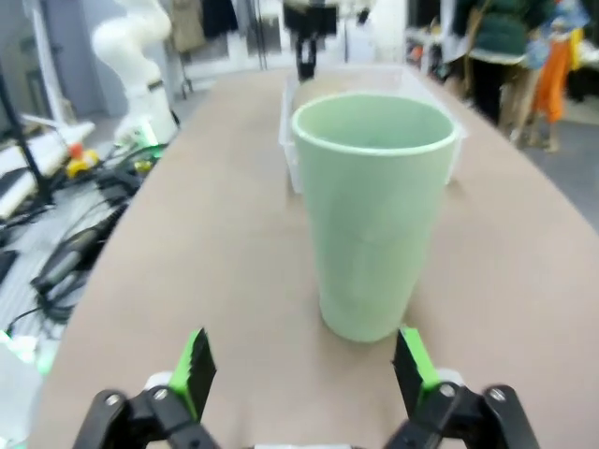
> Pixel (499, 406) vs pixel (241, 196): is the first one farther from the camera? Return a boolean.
False
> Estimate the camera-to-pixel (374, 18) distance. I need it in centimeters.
328
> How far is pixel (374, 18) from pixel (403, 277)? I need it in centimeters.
408
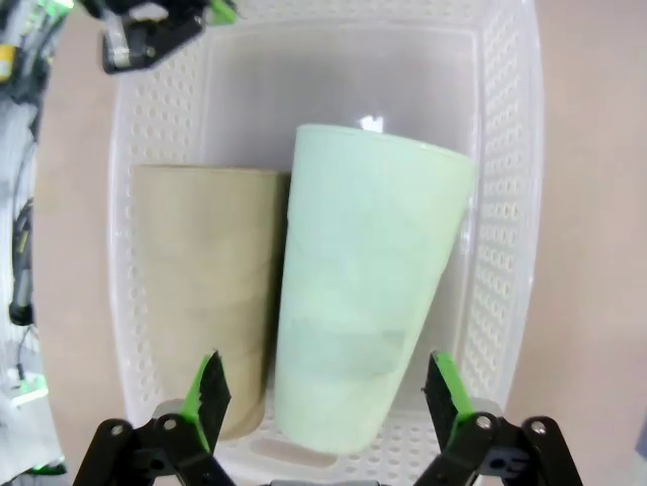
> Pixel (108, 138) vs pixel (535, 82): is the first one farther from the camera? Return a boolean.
True
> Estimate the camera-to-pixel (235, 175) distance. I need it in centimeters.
15
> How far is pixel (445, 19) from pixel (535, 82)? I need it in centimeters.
12
